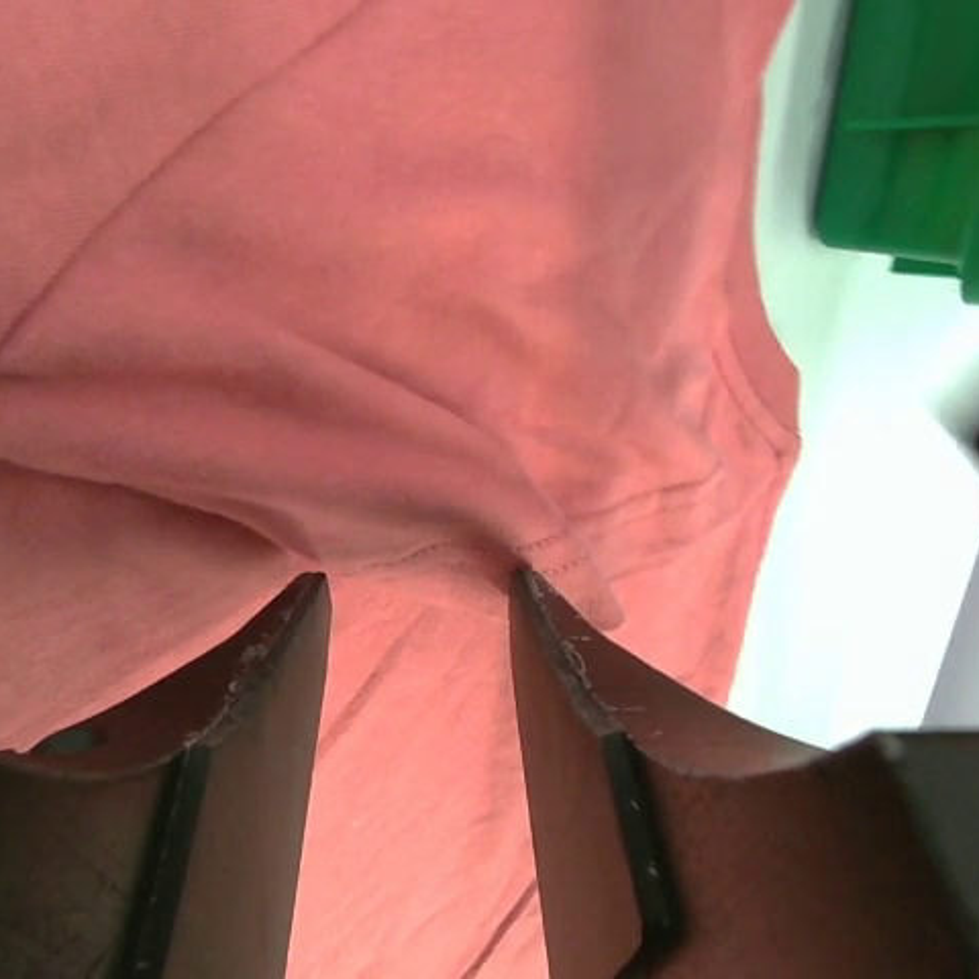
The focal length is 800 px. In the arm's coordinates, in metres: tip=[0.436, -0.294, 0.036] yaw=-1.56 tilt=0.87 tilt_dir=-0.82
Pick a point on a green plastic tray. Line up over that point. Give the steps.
Green plastic tray: pixel (951, 96)
Going straight down, the gripper lands at: (357, 542)
Gap right in the picture ≈ 0.203 m
Gap up in the picture ≈ 0.091 m
Picture right, in the arm's axes = (cos(yaw), sin(yaw)) = (cos(-1.56), sin(-1.56)) = (0.011, -1.000)
Picture up, in the arm's axes = (-sin(yaw), cos(yaw)) = (1.000, 0.011)
Move = gap right * picture right + gap up * picture up = 0.203 * (0.011, -1.000) + 0.091 * (1.000, 0.011) = (0.093, -0.202) m
New position = tip + move = (0.436, -0.294) + (0.093, -0.202) = (0.529, -0.496) m
Distance to move = sqrt(0.093^2 + (-0.202)^2) = 0.222 m
Already lined up (within 0.02 m)? 0.222 >= 0.02, so no
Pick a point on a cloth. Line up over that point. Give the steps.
Cloth: pixel (176, 304)
Going straight down, the gripper lands at: (357, 542)
Gap right in the picture ≈ -0.031 m
Gap up in the picture ≈ 0.049 m
Picture right, in the arm's axes = (cos(yaw), sin(yaw)) = (cos(-1.56), sin(-1.56)) = (0.011, -1.000)
Picture up, in the arm's axes = (-sin(yaw), cos(yaw)) = (1.000, 0.011)
Move = gap right * picture right + gap up * picture up = -0.031 * (0.011, -1.000) + 0.049 * (1.000, 0.011) = (0.049, 0.032) m
New position = tip + move = (0.436, -0.294) + (0.049, 0.032) = (0.485, -0.262) m
Distance to move = sqrt(0.049^2 + 0.032^2) = 0.059 m
Already lined up (within 0.02 m)? 0.059 >= 0.02, so no
